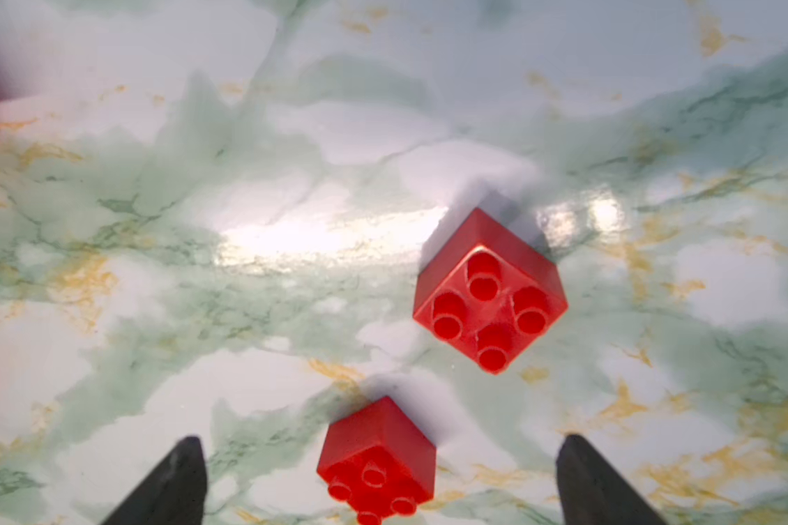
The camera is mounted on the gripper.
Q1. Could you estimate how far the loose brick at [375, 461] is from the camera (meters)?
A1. 0.16 m.

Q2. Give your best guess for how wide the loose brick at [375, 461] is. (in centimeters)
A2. 4 cm.

